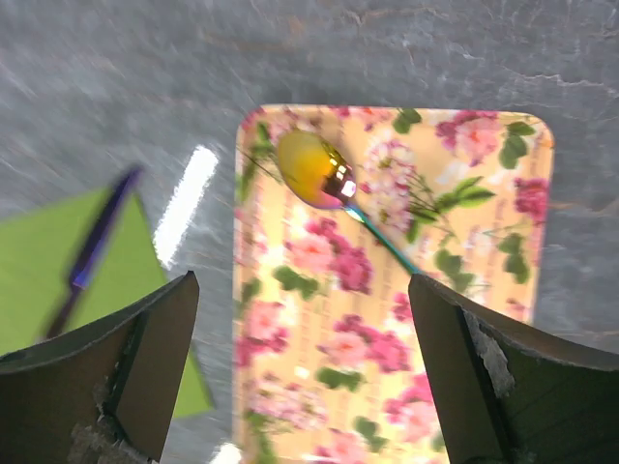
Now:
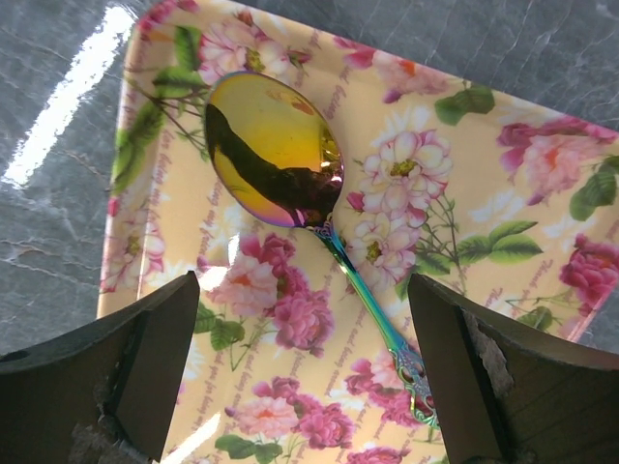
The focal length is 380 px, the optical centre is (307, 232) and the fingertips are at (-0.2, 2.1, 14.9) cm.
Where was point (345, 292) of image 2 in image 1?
[373, 245]
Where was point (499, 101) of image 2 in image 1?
[422, 114]
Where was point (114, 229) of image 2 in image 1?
[241, 227]
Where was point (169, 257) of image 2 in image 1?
[268, 243]
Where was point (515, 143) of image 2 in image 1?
[447, 133]
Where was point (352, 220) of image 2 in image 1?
[365, 199]
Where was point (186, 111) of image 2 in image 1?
[266, 161]
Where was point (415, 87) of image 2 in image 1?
[376, 119]
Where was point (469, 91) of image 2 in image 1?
[403, 113]
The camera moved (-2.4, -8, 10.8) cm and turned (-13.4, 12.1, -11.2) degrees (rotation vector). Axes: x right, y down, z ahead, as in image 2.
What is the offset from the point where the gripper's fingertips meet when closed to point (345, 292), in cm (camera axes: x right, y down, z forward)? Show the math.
Match in image 1: (373, 245)
Lens distortion: small
Without the rotation = (373, 245) rotated by (13.4, -12.1, 11.2) degrees = (298, 161)
Shift in y = 161 - 292 = -131 px
Pixels from centre = 161 - 232 = -71 px
Depth = (focal length · move down - pixels from centre · move ahead) / shift = (380 · (-8) - (-71) · 10.8) / (-131) = (-3040 - (-766.8)) / (-131) = -2273.2 / (-131) = 17.4 cm
Right of the camera = (x - centre x) · depth / focal length = (345 - 307) · 17.4 / 380 = 1.7 cm
Down from the camera = (y - centre y) · depth / focal length = (292 - 232) · 17.4 / 380 = 2.7 cm
Offset = (right, down, depth) - fingertips = (1.7, 2.7, 17.4) - (-0.2, 2.1, 14.9) = (1.9, 0.6, 2.5) cm
Is that point where the fingertips would close? no
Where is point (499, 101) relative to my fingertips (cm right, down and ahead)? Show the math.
Match in image 1: (422, 114)
Lens distortion: small
Without the rotation = (422, 114) rotated by (13.4, -12.1, 11.2) degrees = (376, 35)
Shift in x = 376 - 499 = -123 px
Pixels from centre = 376 - 307 = 69 px
Depth = (focal length · move right - pixels from centre · move ahead) / shift = (380 · (-2.4) - 69 · 10.8) / (-123) = (-912 - 745.2) / (-123) = -1657.2 / (-123) = 13.5 cm
Right of the camera = (x - centre x) · depth / focal length = (499 - 307) · 13.5 / 380 = 6.8 cm
Down from the camera = (y - centre y) · depth / focal length = (101 - 232) · 13.5 / 380 = -4.7 cm
Offset = (right, down, depth) - fingertips = (6.8, -4.7, 13.5) - (-0.2, 2.1, 14.9) = (7.0, -6.8, -1.4) cm
Is that point where the fingertips would close? no
